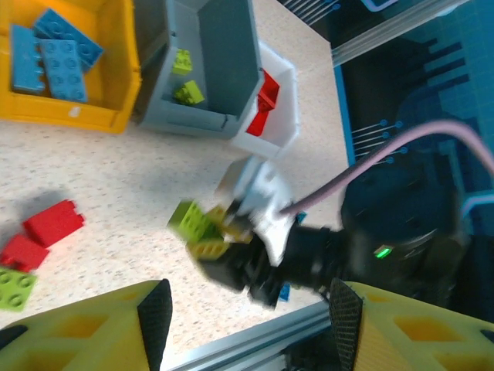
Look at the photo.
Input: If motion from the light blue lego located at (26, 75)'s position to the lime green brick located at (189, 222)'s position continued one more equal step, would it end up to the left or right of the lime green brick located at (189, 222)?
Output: right
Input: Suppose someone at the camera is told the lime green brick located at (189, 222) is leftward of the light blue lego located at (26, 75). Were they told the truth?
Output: no
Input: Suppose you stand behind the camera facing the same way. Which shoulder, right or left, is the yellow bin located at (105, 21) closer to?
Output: left
